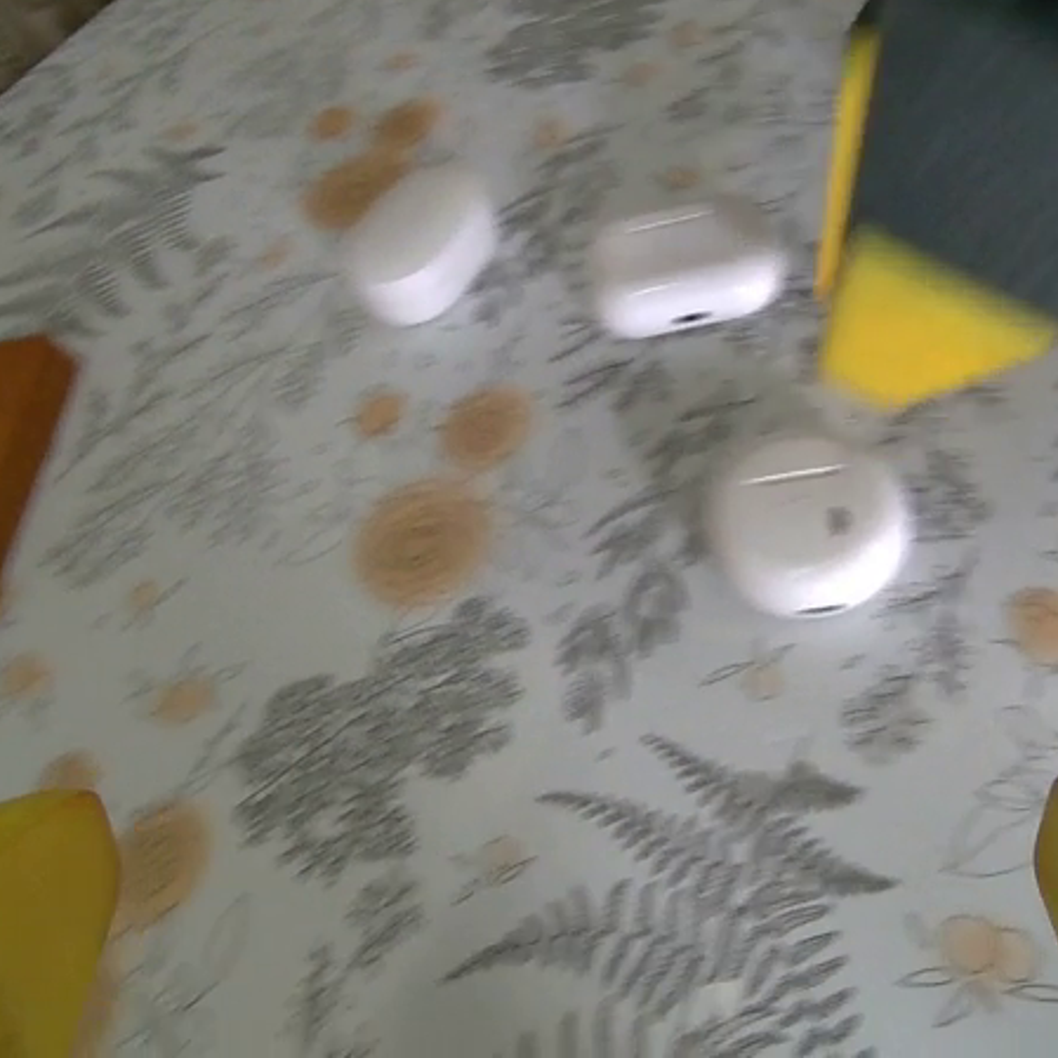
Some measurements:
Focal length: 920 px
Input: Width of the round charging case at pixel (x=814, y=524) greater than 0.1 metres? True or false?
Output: false
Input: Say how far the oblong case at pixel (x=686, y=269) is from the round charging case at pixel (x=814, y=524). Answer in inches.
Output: ~3.7 inches
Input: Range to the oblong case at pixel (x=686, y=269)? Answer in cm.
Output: ~26.9 centimetres
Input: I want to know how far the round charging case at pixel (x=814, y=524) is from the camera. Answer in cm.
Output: ~21.6 centimetres
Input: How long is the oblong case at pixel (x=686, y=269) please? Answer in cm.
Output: ~5.6 centimetres
